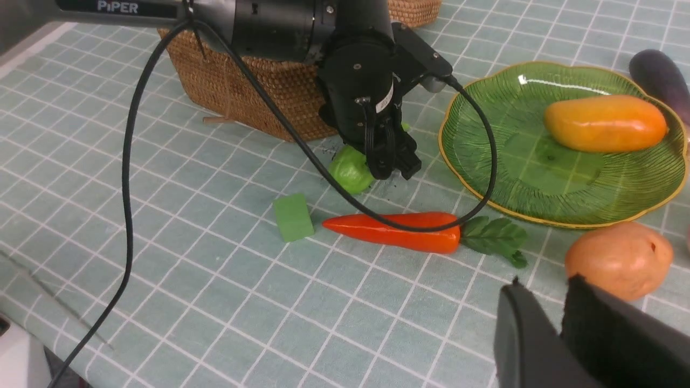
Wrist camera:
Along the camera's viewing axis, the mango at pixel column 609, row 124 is 502 mm out.
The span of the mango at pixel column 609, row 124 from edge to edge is 60 mm.
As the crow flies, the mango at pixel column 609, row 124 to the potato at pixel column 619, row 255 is 162 mm.
